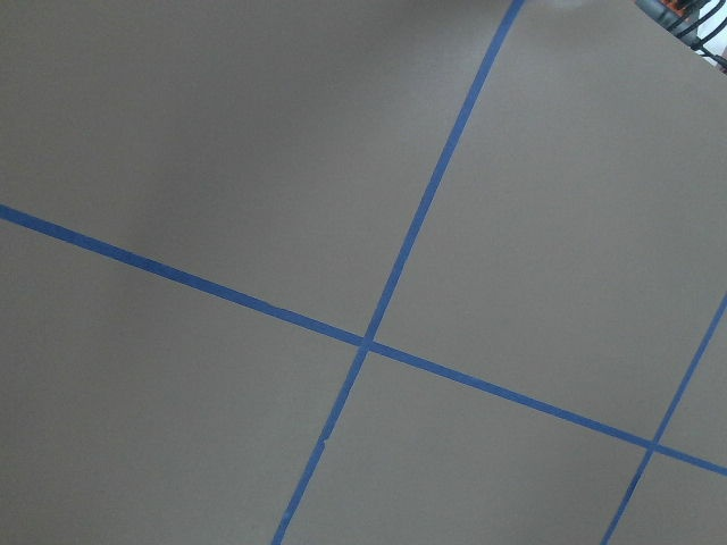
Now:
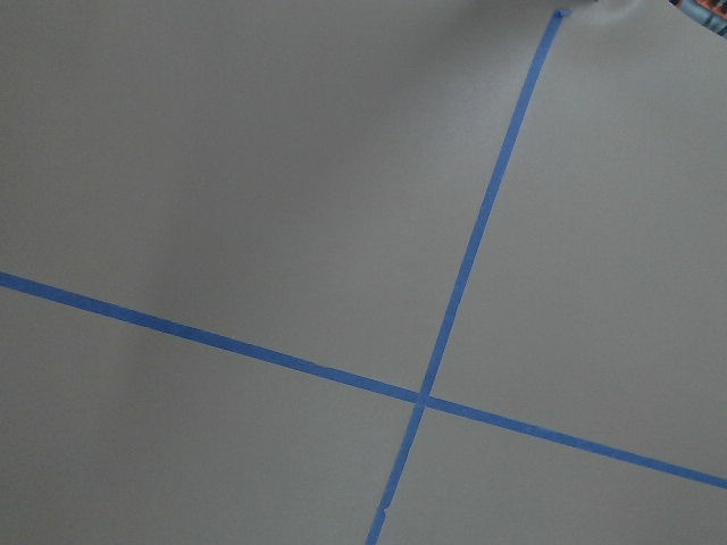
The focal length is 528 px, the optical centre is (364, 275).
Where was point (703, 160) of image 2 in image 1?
[639, 146]
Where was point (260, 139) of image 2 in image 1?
[230, 86]
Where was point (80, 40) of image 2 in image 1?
out of view
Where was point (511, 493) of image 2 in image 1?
[439, 432]
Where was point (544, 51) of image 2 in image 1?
[505, 28]
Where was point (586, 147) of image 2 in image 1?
[535, 123]
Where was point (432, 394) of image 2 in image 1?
[375, 339]
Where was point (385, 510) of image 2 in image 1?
[324, 441]
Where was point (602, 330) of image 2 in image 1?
[533, 293]
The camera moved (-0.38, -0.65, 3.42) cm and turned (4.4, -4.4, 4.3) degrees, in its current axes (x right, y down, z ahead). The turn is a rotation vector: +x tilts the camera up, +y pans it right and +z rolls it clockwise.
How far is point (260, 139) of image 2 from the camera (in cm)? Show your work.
Match in image 1: (230, 86)
Lens distortion: small
With the camera's turn undone = (230, 86) rotated by (-4.4, 4.4, -4.3) degrees = (263, 142)
Shift in x = 263 - 260 = 3 px, too small to triangulate
Estimated depth ≈ 40.6 cm
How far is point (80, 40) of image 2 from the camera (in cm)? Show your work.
Match in image 1: out of view, so can't triangulate
Estimated depth ≈ 37.1 cm
